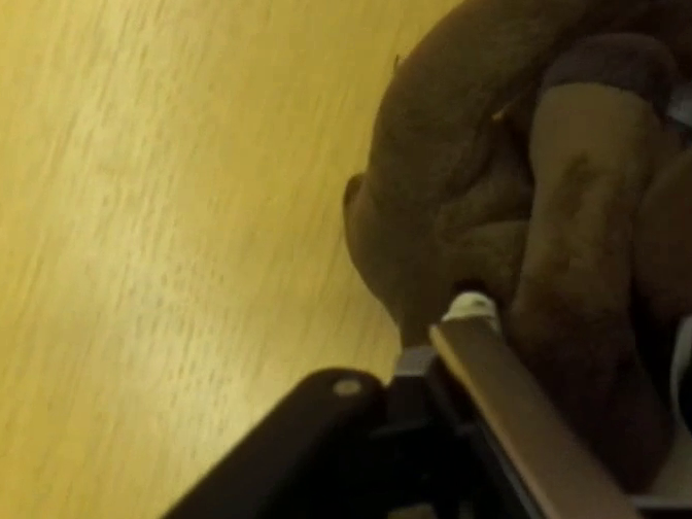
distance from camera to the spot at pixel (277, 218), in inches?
The depth of the spot at pixel (277, 218) is 9.2 inches.
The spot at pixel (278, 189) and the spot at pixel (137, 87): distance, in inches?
The straight-line distance between the spot at pixel (278, 189) and the spot at pixel (137, 87) is 2.4 inches.
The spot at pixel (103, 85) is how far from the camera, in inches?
Looking through the camera, the spot at pixel (103, 85) is about 10.1 inches away.
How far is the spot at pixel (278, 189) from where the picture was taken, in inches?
The camera is separated from the spot at pixel (278, 189) by 9.2 inches.
